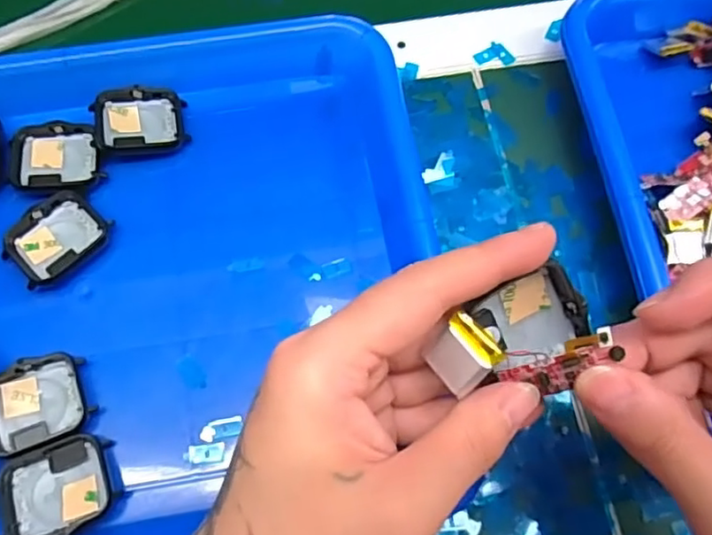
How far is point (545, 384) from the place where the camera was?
199 millimetres

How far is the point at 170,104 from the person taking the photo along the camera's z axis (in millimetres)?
323

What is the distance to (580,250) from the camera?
316 millimetres

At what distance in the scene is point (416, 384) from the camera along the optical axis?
0.210 metres

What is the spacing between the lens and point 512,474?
0.905 ft

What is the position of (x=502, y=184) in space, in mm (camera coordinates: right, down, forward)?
(77, -43, 325)

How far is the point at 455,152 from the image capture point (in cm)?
32.9

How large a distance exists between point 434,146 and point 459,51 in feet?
0.214

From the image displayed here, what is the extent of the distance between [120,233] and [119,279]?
24mm

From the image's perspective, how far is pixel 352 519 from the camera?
0.166 metres

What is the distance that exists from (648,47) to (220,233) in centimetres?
25.5

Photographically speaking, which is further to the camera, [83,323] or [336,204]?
[336,204]

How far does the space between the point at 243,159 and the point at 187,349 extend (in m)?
0.103

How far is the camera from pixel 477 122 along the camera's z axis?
33.8 centimetres

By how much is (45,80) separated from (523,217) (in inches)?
10.14

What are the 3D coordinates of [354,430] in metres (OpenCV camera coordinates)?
(-0.001, 0.046, 0.173)

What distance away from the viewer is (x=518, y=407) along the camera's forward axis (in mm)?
193

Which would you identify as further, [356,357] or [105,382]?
[105,382]

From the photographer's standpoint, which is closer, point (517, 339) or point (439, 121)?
point (517, 339)

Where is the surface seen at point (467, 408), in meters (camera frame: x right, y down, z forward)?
(0.034, 0.043, 0.189)

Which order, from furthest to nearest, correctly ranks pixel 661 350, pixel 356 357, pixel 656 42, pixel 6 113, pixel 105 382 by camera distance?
pixel 656 42 → pixel 6 113 → pixel 105 382 → pixel 661 350 → pixel 356 357

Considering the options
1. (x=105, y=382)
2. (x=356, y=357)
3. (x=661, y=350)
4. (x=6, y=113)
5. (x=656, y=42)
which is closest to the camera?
(x=356, y=357)

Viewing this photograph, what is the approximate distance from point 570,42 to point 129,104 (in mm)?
233
